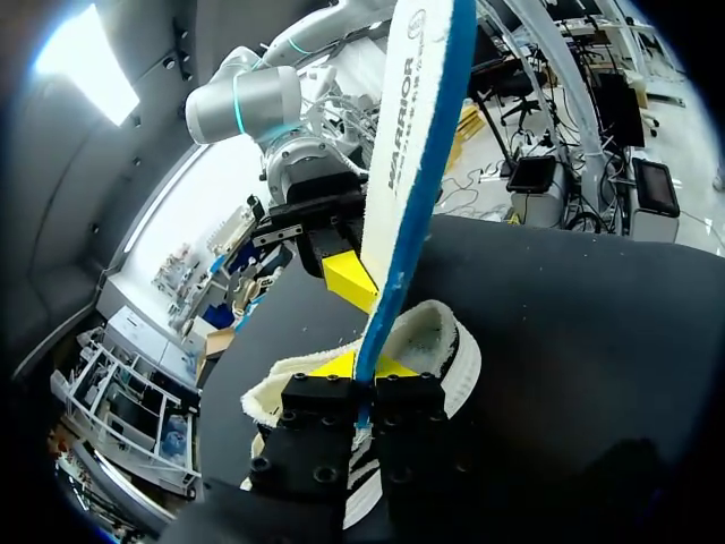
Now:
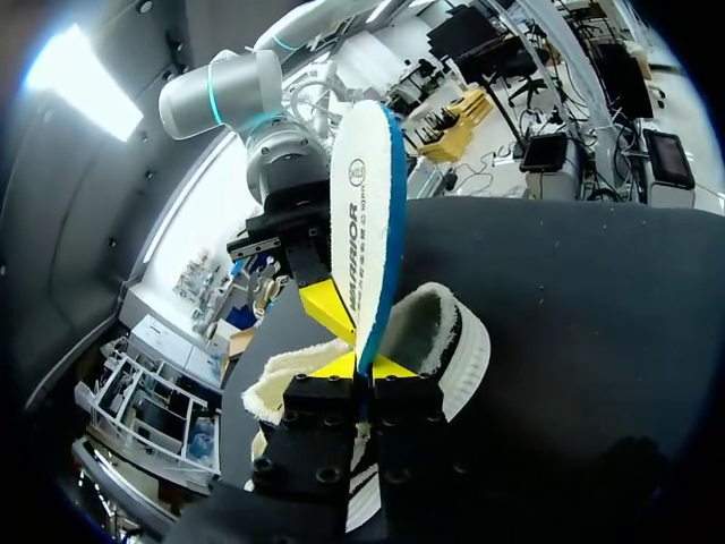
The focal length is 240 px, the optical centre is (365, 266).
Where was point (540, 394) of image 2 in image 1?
[524, 401]
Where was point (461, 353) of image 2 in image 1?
[457, 365]
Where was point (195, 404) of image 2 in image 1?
[168, 401]
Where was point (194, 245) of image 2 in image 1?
[175, 239]
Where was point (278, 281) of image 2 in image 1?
[259, 282]
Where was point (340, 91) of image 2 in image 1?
[336, 96]
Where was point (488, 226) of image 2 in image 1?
[479, 247]
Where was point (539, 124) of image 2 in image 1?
[530, 145]
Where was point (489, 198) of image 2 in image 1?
[481, 221]
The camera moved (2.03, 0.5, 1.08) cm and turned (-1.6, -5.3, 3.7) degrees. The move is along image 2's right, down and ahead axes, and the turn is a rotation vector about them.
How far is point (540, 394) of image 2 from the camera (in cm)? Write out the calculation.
Same point in image 1: (524, 401)
Lens distortion: too large to triangulate
Depth ≈ 9.6 cm
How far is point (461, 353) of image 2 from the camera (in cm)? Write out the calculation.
Same point in image 1: (457, 365)
Lens distortion: too large to triangulate
Depth ≈ 11.6 cm
